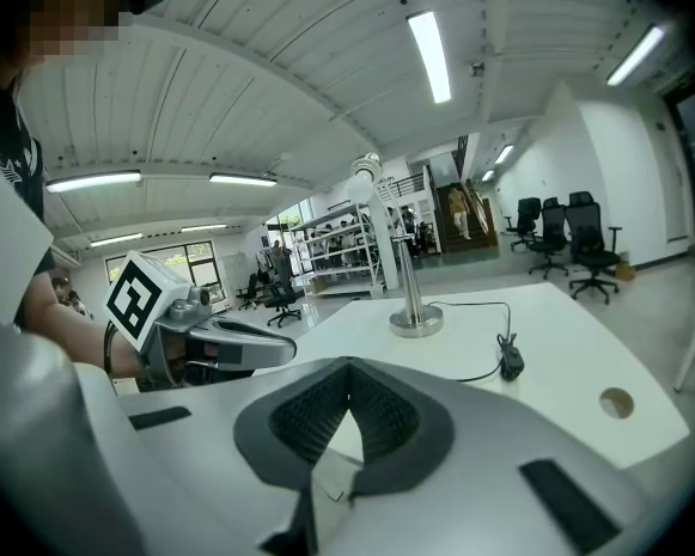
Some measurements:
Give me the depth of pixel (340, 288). 13.3 feet.
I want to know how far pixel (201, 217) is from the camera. 11.6 feet.
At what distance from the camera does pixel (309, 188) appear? 13.1 feet.
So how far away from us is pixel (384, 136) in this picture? 8.8 feet.
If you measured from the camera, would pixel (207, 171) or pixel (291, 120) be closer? Pixel (291, 120).
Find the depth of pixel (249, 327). 0.7 feet.
